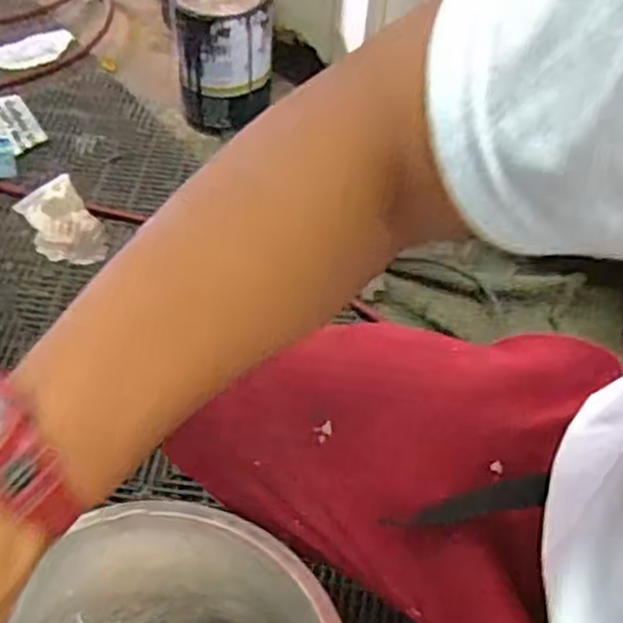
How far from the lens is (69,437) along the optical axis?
0.28 meters

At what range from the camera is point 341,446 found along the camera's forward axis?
524 millimetres

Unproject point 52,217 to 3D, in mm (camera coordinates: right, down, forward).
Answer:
(-412, -136, 1164)

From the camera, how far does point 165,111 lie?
1377 mm

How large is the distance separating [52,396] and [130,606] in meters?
0.47

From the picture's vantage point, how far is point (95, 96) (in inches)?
55.06

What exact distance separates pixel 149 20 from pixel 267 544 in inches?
51.06

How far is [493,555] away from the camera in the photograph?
457mm

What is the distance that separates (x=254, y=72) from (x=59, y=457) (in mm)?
1092

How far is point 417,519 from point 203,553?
0.22 m

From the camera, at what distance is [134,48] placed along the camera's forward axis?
4.964 ft

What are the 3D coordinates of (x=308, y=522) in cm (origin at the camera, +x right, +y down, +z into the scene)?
(-0.3, 16.4, 53.3)

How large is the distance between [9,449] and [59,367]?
0.135 ft

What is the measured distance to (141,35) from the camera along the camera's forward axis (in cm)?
153.7

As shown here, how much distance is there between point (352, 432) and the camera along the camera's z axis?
20.82 inches

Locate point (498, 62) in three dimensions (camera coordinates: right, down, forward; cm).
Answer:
(5.9, -7.7, 26.7)

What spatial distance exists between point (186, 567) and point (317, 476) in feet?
0.64

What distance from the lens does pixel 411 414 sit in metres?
0.54
